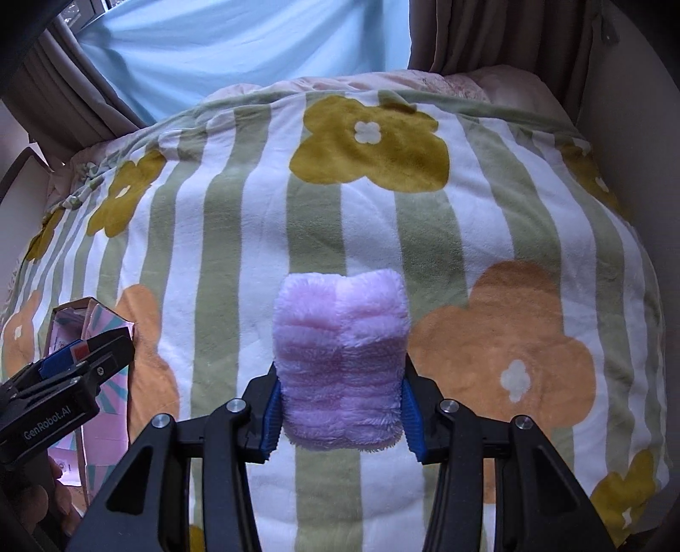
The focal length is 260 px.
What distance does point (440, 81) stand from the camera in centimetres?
42.7

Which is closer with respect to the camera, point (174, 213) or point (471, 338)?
point (471, 338)

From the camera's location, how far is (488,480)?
18.9cm

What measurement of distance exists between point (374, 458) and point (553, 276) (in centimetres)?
30.1

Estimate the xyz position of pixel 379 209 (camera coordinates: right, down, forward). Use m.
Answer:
(0.050, -0.096, 0.302)

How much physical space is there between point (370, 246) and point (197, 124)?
0.509m

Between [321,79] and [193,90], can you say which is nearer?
[321,79]

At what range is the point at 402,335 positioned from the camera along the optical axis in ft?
0.283

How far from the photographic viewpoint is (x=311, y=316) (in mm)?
88

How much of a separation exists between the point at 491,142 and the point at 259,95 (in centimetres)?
46.6

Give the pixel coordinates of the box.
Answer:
[106,322]

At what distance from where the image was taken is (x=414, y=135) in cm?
33.9

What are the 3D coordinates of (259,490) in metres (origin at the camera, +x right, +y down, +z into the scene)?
(-0.092, 0.234, 0.224)

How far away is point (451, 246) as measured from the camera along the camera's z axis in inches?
10.88

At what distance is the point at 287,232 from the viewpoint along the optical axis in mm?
322

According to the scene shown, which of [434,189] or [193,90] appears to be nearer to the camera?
[434,189]

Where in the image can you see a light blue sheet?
(238,46)

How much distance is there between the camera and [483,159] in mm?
302

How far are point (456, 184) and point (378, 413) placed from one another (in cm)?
31.9

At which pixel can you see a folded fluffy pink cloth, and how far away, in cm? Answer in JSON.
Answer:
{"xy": [342, 356], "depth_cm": 8.7}
